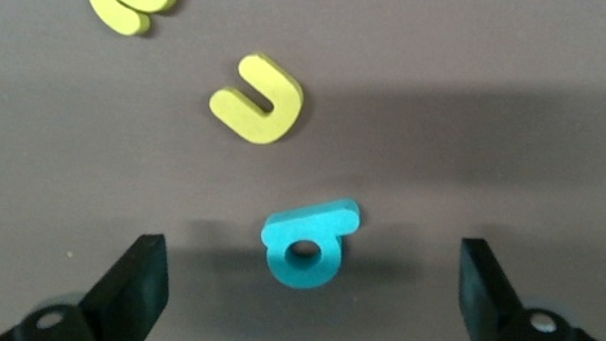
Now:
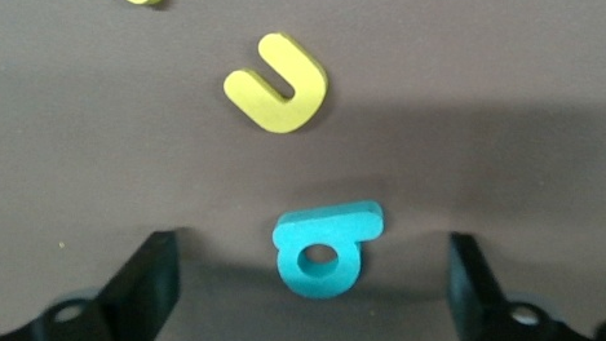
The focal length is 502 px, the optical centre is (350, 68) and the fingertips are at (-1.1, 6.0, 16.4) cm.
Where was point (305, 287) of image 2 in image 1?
[292, 279]
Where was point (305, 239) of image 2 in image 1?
[290, 236]
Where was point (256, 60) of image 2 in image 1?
[237, 79]
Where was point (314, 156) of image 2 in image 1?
[296, 161]
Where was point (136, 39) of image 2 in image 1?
[126, 65]
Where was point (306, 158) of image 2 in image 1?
[289, 162]
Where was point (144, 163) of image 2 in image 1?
[139, 175]
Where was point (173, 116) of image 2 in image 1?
[165, 133]
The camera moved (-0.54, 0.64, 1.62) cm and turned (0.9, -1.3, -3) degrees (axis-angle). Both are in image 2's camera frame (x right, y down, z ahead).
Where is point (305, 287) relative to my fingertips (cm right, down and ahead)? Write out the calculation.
Same point in image 1: (292, 279)
Lens distortion: small
Without the rotation = (292, 279) rotated by (-0.9, 1.3, 3) degrees = (292, 285)
Disparity in x = 292 - 305 = -13 px
Pixels from centre = 292 - 350 = -58 px
Depth = (focal length × move right - pixels from centre × move ahead) / disparity = (502 × (-0.54) - (-58) × 1.62) / (-13) = (-271.08 - (-93.96)) / (-13) = -177.12 / (-13) = 13.6 cm
Right of the camera = (x - centre x) × depth / focal length = (305 - 350) × 13.6 / 502 = -1.2 cm
Down from the camera = (y - centre y) × depth / focal length = (287 - 68) × 13.6 / 502 = 5.9 cm
Offset = (right, down, depth) - fingertips = (-1.2, 5.9, 13.6) - (-1.1, 6.0, 16.4) = (-0.1, -0.1, -2.8) cm
Would closing now pinch that exact spot? maybe
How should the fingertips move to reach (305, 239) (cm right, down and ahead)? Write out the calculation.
Same point in image 1: (290, 236)
Lens distortion: small
Without the rotation = (290, 236) rotated by (-0.9, 1.3, 3) degrees = (292, 241)
Disparity in x = 292 - 305 = -13 px
Pixels from centre = 292 - 350 = -58 px
Depth = (focal length × move right - pixels from centre × move ahead) / disparity = (502 × (-0.54) - (-58) × 1.62) / (-13) = (-271.08 - (-93.96)) / (-13) = -177.12 / (-13) = 13.6 cm
Right of the camera = (x - centre x) × depth / focal length = (305 - 350) × 13.6 / 502 = -1.2 cm
Down from the camera = (y - centre y) × depth / focal length = (239 - 68) × 13.6 / 502 = 4.6 cm
Offset = (right, down, depth) - fingertips = (-1.2, 4.6, 13.6) - (-1.1, 6.0, 16.4) = (-0.1, -1.4, -2.8) cm
Would closing now pinch that exact spot? maybe
